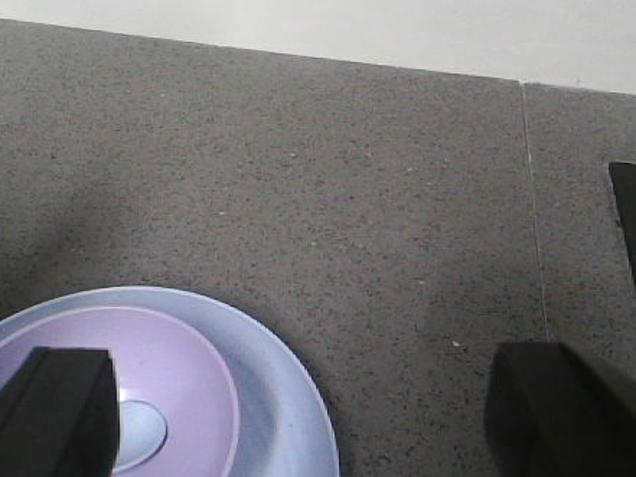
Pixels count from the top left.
1. Tell me whether the point at x=88, y=300 is closer to the camera than the point at x=388, y=201. Write 1 for yes and 0 for no.
1
2. The point at x=349, y=464 vs the point at x=107, y=216, which is nearer the lens? Reply in plain English.
The point at x=349, y=464 is closer to the camera.
3. Tell me the distance between the point at x=88, y=300 and the point at x=358, y=316. Reply in plain English.
About 0.16 meters, straight-line.
4. I want the one farther from the camera, the point at x=289, y=176 or the point at x=358, y=316. Reply in plain English.
The point at x=289, y=176 is the more distant one.
5. From the camera, how far is the point at x=613, y=239? Reply in plain English.
Close to 0.49 meters.
6. how far apart the point at x=349, y=464 and the point at x=289, y=176
Reply in plain English.
Approximately 0.22 meters.
